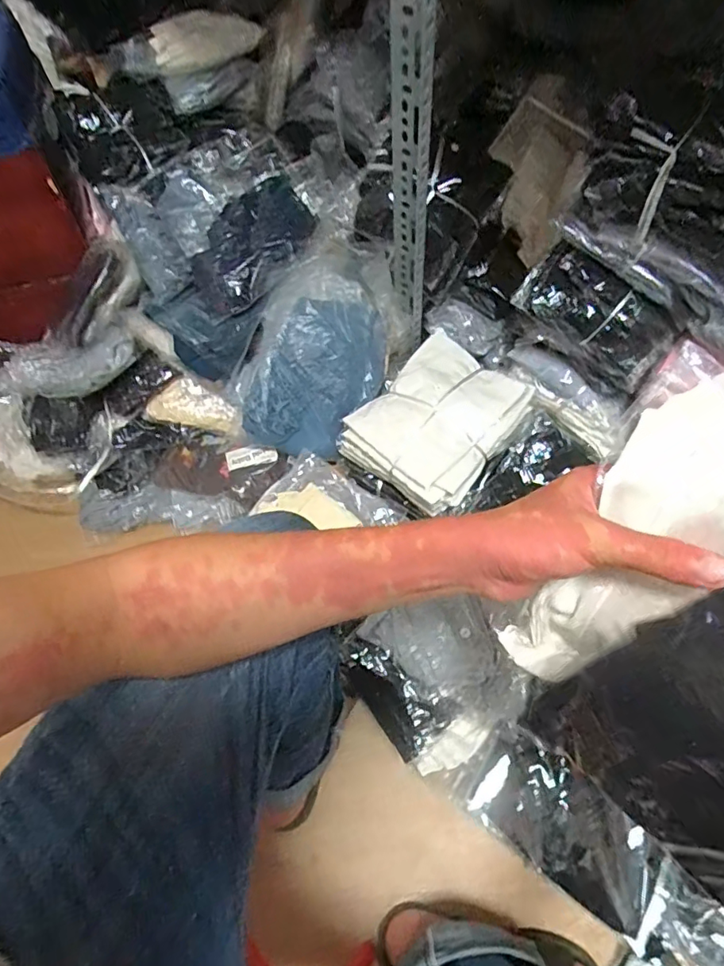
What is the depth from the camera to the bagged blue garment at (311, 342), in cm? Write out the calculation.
Edge pixels: (357, 257), (281, 452)
True span across the view ≈ 37.2 cm
Span in the image = √((357 − 281)² + (452 − 257)²) = 209 px
Focal length ≈ 530 px
Distance = focal length × true span / span in the image = 530 × 37.2 / 209 = 94.3 cm
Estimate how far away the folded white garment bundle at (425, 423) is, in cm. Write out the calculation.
Edge pixels: (474, 358), (387, 483)
True span across the view ≈ 26.1 cm
Span in the image = √((474 − 387)² + (483 − 358)²) = 152 px
Distance = focal length × true span / span in the image = 530 × 26.1 / 152 = 91.0 cm
